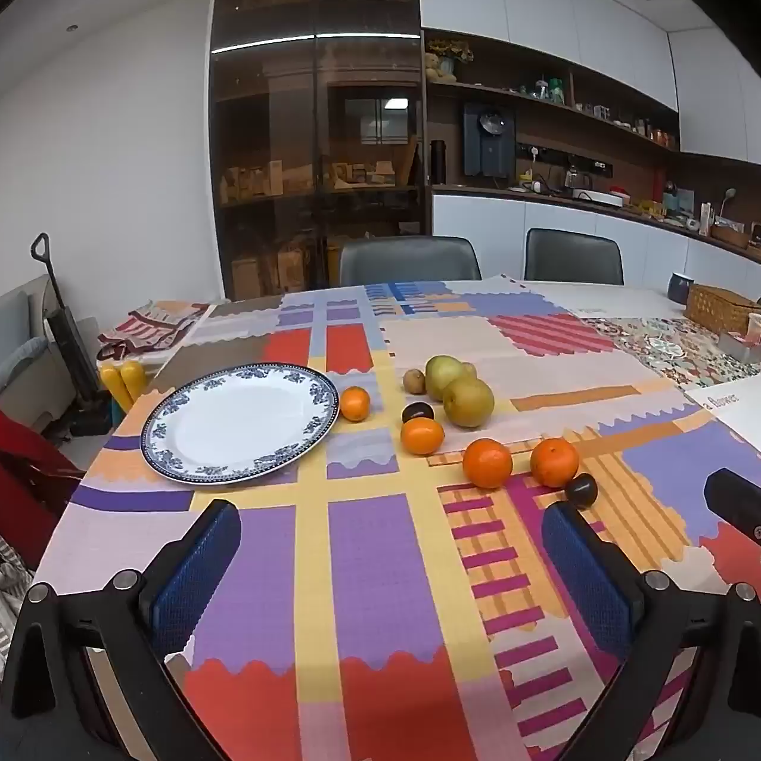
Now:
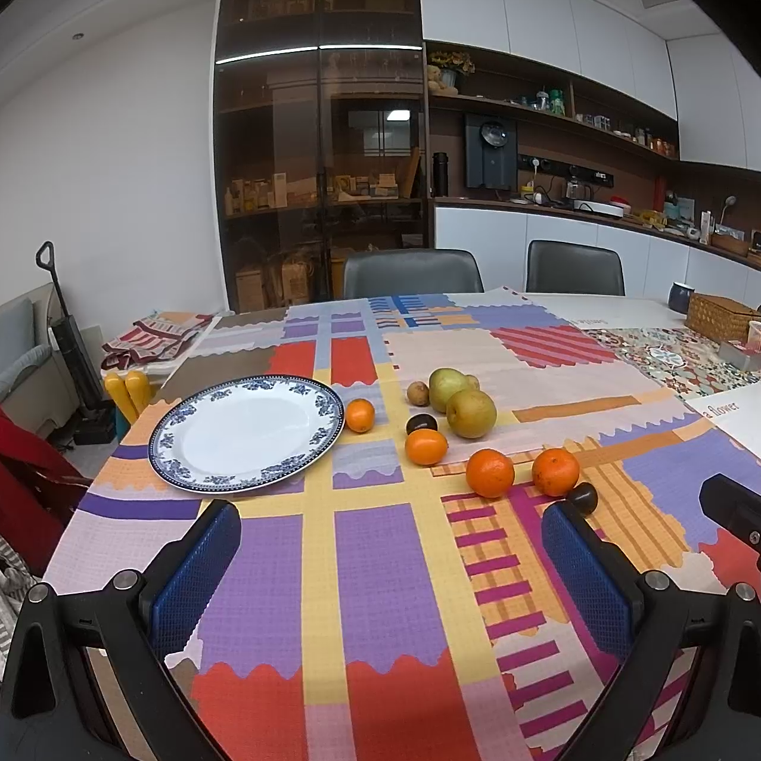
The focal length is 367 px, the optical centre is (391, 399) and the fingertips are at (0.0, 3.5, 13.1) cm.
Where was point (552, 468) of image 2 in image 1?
[551, 458]
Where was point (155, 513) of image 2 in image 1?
[147, 505]
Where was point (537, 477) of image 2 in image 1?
[535, 467]
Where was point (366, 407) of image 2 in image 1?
[361, 395]
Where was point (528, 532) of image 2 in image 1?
[527, 524]
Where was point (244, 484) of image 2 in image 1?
[236, 475]
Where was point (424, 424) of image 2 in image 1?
[420, 413]
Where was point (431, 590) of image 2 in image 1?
[427, 584]
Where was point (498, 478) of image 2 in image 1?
[495, 468]
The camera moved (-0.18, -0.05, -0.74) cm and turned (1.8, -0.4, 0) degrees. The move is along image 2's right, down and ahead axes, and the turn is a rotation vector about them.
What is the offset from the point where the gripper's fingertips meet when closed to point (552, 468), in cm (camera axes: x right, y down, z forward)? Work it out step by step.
In image 1: (551, 458)
Lens distortion: small
Without the rotation = (551, 458) rotated by (-1.8, 0.4, 0) degrees = (555, 470)
Shift in x = 555 - 552 = 3 px, too small to triangulate
Depth ≈ 26.9 cm
Right of the camera ≈ 12.9 cm
Down from the camera ≈ 5.5 cm
From the fingertips = (right, down, depth) - fingertips = (12.9, 5.5, 26.9) - (0.0, 3.5, 13.1) = (12.9, 2.0, 13.8) cm
Between the fingers? no
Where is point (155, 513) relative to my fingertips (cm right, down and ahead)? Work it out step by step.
In image 1: (147, 505)
Lens distortion: too large to triangulate
Depth ≈ 26.3 cm
Right of the camera ≈ -20.7 cm
Down from the camera ≈ 10.1 cm
From the fingertips = (right, down, depth) - fingertips = (-20.7, 10.1, 26.3) - (0.0, 3.5, 13.1) = (-20.7, 6.6, 13.2) cm
Between the fingers? no
